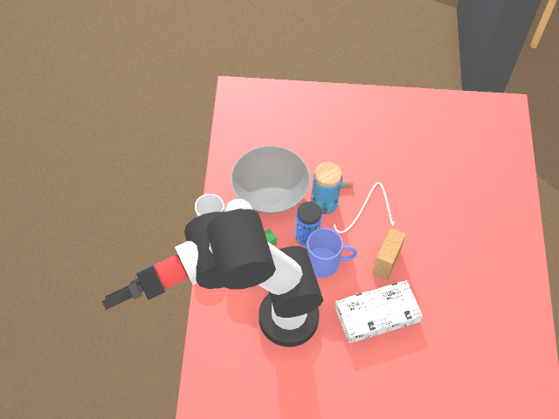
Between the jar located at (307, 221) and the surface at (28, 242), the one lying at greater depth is the surface at (28, 242).
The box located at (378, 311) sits 1.87 m from the camera.
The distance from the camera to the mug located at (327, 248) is 1.98 m.
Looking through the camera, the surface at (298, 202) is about 1.98 m away.
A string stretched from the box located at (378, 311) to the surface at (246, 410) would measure 0.37 m.
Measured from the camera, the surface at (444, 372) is 1.84 m away.
